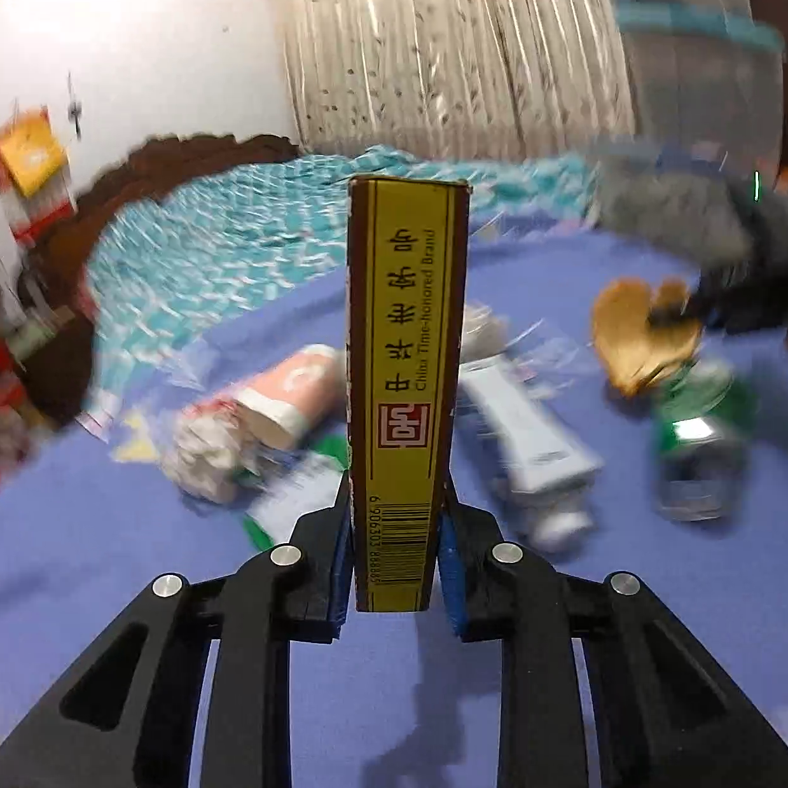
Side to side, the width of the yellow box is about 0.021 m.
The actual distance between the yellow box at (407, 369) and the tube at (524, 432) is close to 0.140 m.
The range from the camera to the yellow box is 0.074 m.
Measured from the camera, the farther of the cup and the tube is the cup.
